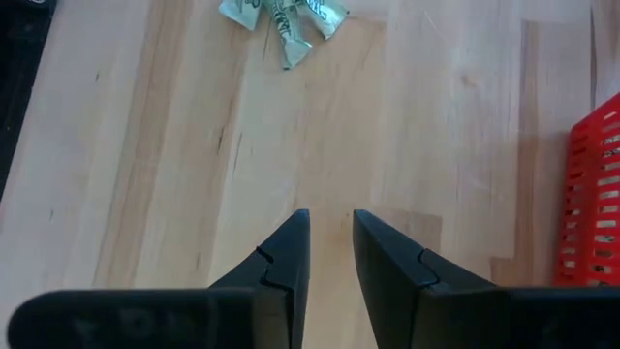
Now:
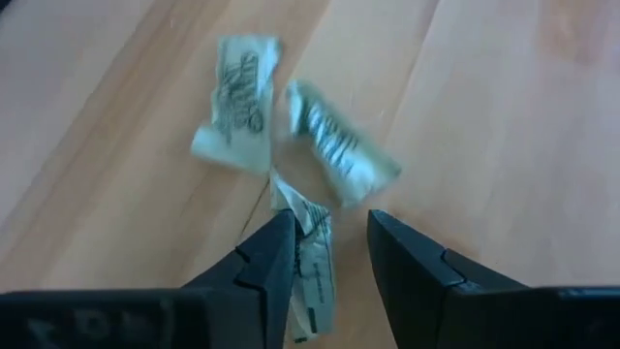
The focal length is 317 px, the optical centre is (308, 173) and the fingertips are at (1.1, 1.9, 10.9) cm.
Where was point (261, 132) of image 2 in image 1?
[257, 7]
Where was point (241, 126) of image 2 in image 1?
[248, 3]
